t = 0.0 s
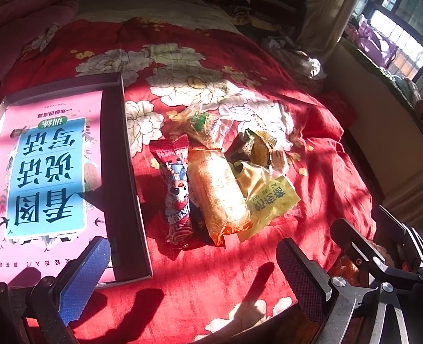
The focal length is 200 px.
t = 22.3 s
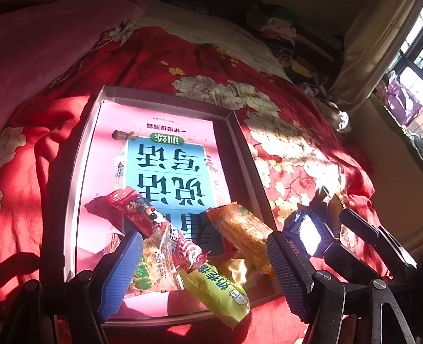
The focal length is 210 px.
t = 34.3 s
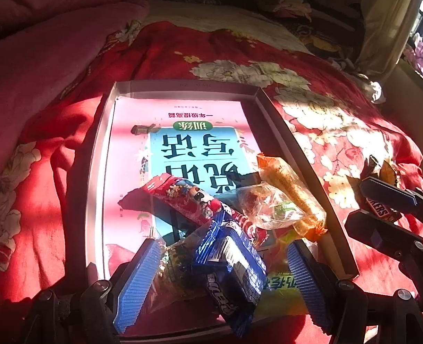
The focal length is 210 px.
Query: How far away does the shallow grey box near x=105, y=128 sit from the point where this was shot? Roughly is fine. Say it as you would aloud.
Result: Twenty-two centimetres.
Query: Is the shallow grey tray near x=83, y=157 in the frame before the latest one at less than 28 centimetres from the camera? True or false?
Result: True.
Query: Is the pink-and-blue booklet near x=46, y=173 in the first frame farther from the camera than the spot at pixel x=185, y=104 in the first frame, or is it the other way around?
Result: The spot at pixel x=185, y=104 in the first frame.
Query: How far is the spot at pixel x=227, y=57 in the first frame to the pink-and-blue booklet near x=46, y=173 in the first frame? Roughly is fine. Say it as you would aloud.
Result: Forty-eight centimetres.
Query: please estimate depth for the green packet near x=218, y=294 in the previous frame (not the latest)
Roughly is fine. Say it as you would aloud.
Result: Sixteen centimetres.
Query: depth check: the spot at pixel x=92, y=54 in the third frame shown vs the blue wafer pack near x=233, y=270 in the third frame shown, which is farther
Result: The spot at pixel x=92, y=54 in the third frame shown.
